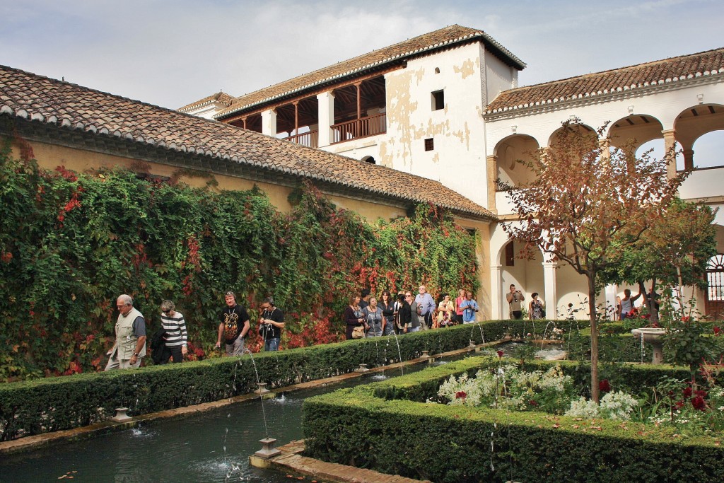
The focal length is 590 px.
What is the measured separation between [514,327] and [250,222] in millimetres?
9350

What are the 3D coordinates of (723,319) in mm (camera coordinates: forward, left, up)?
(12211, -7460, -1619)

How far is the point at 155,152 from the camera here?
10633 mm

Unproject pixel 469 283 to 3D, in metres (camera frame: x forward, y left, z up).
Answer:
(20.34, -3.71, -1.46)

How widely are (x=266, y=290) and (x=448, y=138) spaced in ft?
40.8

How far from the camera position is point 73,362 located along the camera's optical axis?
28.9 feet

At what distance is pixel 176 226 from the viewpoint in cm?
1041

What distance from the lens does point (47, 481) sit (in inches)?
192

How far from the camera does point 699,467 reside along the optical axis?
3730mm

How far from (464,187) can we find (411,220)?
501 centimetres

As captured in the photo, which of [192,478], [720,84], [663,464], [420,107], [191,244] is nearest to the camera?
[663,464]

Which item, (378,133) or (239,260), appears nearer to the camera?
(239,260)

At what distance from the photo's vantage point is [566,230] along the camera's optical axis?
6.00 metres

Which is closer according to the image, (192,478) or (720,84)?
(192,478)

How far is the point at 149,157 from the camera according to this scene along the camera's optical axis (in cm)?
1060

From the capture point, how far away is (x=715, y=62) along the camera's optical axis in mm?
17391

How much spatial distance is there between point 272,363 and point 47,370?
3.23m

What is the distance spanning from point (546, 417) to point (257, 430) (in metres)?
3.41

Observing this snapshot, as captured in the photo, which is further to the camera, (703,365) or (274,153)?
(274,153)

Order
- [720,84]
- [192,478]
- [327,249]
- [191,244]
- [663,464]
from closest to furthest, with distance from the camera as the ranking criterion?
[663,464], [192,478], [191,244], [327,249], [720,84]

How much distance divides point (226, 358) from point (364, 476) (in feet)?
14.4

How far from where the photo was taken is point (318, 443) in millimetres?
5266

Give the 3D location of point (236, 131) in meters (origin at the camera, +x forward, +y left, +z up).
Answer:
(14.39, 3.05, 2.68)
